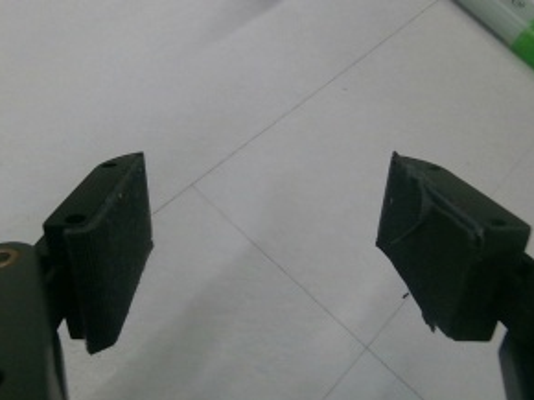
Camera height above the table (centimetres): 14.0
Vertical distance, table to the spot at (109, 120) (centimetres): 0.0
